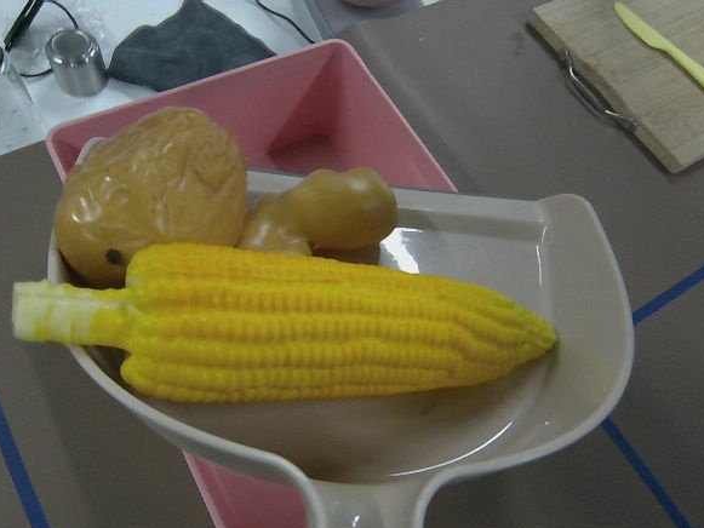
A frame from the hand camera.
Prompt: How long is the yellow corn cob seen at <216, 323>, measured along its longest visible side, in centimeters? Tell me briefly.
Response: Around 18 centimeters long.

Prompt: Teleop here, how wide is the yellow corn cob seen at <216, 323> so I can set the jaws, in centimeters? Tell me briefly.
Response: 4 centimeters, roughly.

